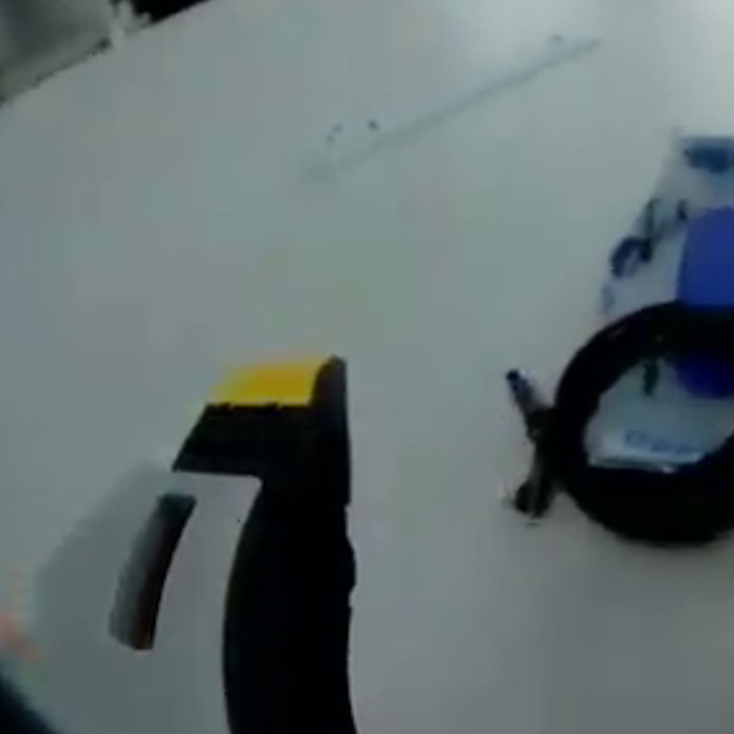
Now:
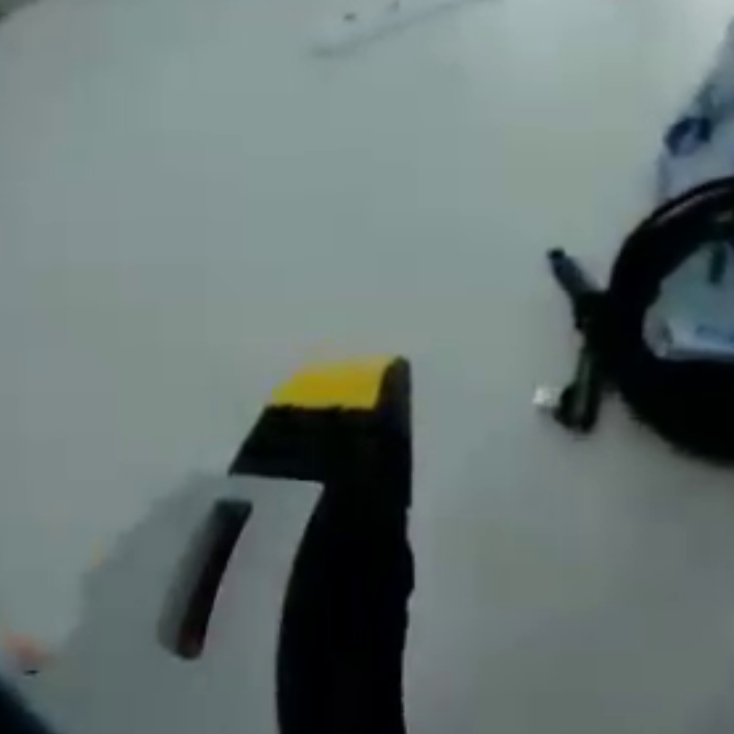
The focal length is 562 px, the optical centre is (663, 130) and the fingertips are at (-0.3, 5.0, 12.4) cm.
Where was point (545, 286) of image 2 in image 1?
[502, 402]
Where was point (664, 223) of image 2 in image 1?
[600, 348]
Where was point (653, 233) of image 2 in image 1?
[591, 358]
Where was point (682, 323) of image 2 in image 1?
[614, 434]
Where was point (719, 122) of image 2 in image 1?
[659, 243]
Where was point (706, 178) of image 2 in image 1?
[642, 302]
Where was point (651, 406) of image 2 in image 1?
[592, 501]
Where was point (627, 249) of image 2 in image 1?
[569, 372]
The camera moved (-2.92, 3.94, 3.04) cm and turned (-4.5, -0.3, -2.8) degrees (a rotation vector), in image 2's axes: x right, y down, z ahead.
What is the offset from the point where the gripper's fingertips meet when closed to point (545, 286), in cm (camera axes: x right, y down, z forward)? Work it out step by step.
Match in image 1: (502, 402)
Lens distortion: too large to triangulate
Depth by eye ~ 19.1 cm
Right of the camera ~ -4.2 cm
Down from the camera ~ 5.6 cm
Offset = (right, down, depth) - fingertips = (-4.2, 5.6, 19.1) - (-0.3, 5.0, 12.4) = (-3.9, 0.6, 6.7) cm
Is that point where the fingertips would close? no
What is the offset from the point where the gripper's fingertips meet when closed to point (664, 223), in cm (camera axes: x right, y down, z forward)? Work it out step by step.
Match in image 1: (600, 348)
Lens distortion: too large to triangulate
Depth by eye ~ 19.6 cm
Right of the camera = (x - centre x) * depth / focal length = (664 - 663) * 19.6 / 562 = 0.0 cm
Down from the camera = (y - centre y) * depth / focal length = (223 - 130) * 19.6 / 562 = 3.2 cm
Offset = (right, down, depth) - fingertips = (0.0, 3.2, 19.6) - (-0.3, 5.0, 12.4) = (0.3, -1.8, 7.2) cm
Is that point where the fingertips would close? no
